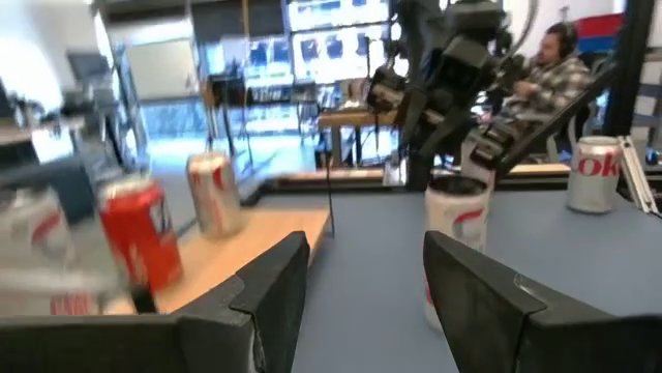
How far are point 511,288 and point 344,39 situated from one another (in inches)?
163.41

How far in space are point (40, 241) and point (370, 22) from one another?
4.070m

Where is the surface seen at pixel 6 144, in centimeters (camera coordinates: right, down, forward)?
(-259.8, -36.0, 263.1)

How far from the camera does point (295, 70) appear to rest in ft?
13.097

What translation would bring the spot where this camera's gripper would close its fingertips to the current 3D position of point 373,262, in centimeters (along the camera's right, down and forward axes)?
(4.8, 8.7, 38.3)

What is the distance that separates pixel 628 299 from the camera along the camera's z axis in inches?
14.66

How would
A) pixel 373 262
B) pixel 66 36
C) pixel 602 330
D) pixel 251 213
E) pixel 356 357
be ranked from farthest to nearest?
pixel 66 36
pixel 251 213
pixel 373 262
pixel 356 357
pixel 602 330

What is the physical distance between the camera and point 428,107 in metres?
0.392

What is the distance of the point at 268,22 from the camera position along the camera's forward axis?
3.883 m

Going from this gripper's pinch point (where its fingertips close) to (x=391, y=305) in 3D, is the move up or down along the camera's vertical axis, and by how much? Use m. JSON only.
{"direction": "down", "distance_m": 0.119}

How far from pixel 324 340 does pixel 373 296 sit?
9.1 cm

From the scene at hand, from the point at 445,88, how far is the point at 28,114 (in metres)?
3.804

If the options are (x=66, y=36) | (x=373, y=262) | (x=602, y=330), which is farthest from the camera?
(x=66, y=36)

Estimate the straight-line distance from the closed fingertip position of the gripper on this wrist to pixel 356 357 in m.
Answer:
0.264

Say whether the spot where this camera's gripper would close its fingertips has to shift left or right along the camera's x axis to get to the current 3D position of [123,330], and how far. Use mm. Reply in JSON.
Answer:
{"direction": "left", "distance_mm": 33}

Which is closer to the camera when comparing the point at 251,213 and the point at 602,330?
the point at 602,330

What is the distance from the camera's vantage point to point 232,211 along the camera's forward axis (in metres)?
0.501

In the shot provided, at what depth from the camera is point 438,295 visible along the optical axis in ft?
0.306

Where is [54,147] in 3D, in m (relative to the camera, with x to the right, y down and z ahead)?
(-2.546, -0.385, 3.010)

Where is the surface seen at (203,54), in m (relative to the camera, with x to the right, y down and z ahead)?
(-1.584, -1.638, 4.027)

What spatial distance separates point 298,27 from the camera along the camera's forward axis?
3.843 m

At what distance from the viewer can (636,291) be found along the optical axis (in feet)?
1.260

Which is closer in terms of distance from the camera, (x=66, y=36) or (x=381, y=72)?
(x=381, y=72)

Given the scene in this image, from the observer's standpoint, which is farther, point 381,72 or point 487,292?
point 381,72

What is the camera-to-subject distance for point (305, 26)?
3.834 meters

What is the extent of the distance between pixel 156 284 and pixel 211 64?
4197 millimetres

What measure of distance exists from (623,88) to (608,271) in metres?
0.386
